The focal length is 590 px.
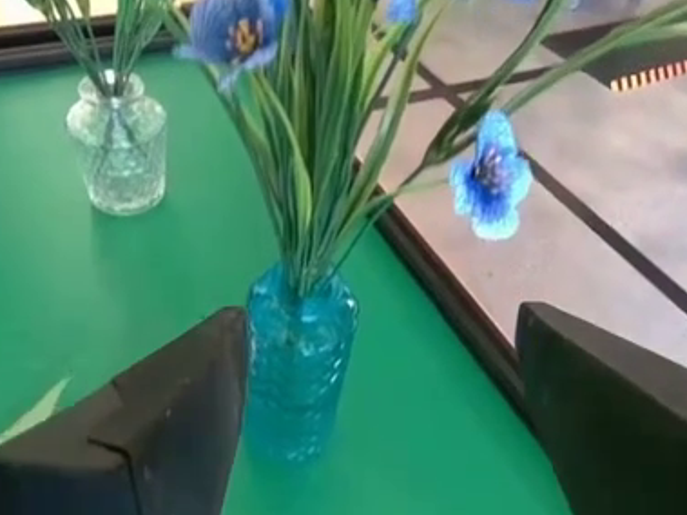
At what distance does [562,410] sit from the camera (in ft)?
0.30

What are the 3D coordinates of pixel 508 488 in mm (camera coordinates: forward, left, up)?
(350, -95, -134)

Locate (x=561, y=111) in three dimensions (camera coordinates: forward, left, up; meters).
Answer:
(2.346, -0.863, 0.583)

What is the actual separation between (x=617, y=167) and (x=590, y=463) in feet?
7.51

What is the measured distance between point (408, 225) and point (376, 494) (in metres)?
0.21

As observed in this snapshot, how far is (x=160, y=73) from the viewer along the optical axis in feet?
1.98

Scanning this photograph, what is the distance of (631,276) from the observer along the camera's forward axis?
176.4 centimetres

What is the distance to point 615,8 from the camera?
3087 mm

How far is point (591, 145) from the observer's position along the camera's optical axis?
7.230 ft

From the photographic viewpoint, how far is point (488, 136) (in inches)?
6.60

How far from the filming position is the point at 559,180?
6.692 ft

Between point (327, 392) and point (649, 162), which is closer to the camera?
point (327, 392)

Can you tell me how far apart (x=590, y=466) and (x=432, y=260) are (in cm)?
36.8

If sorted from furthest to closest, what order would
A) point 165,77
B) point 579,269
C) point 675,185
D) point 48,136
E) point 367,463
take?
point 675,185 > point 579,269 > point 165,77 > point 48,136 > point 367,463

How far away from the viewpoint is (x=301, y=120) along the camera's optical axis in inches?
7.35

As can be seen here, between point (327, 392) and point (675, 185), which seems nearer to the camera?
point (327, 392)

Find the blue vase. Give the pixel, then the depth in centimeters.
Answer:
[294, 367], 27.4 centimeters

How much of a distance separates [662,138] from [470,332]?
2.28 m
